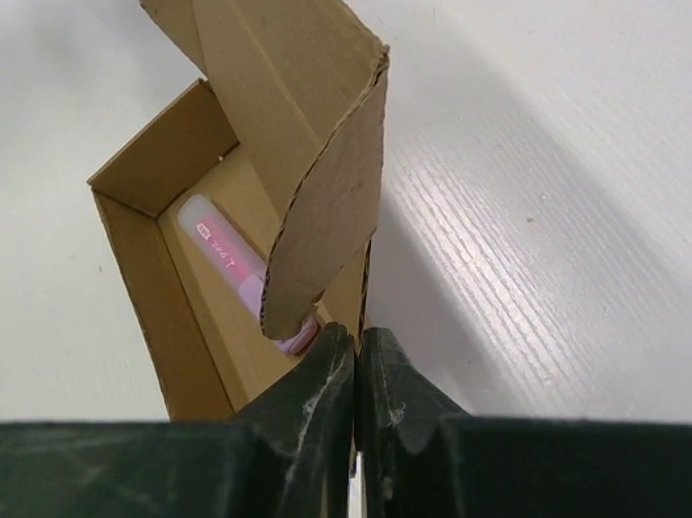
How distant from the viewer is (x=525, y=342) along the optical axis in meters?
0.241

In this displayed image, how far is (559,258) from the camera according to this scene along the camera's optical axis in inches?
9.70

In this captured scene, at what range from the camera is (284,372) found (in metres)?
0.273

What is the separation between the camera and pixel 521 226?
0.257 meters

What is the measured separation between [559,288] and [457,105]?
116 millimetres

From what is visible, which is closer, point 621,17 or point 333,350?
point 333,350

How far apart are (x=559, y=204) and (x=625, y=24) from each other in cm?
10.6

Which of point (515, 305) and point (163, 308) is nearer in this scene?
point (515, 305)

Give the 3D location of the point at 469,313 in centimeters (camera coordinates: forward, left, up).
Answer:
(25.4, -6.1, -2.7)

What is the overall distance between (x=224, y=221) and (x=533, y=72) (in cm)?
19.1

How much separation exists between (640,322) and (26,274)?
0.381 m

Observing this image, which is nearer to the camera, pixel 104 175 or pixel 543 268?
pixel 543 268

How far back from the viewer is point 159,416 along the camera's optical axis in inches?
11.69

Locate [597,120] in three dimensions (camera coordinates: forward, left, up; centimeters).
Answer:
(25.9, -12.8, 7.1)

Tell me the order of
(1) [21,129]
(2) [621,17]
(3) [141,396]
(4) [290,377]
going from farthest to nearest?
(1) [21,129], (3) [141,396], (2) [621,17], (4) [290,377]

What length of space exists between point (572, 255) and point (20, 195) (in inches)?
14.99

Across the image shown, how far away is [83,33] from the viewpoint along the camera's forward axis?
1.364 ft

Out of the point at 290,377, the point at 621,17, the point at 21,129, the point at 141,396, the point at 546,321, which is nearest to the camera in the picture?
the point at 290,377

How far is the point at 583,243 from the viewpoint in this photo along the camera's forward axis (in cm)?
24.4

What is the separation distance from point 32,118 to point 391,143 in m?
0.295

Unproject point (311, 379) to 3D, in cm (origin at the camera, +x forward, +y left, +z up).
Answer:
(9.9, 0.7, -2.3)

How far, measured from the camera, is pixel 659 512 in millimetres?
29

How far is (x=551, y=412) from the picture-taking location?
0.750 feet
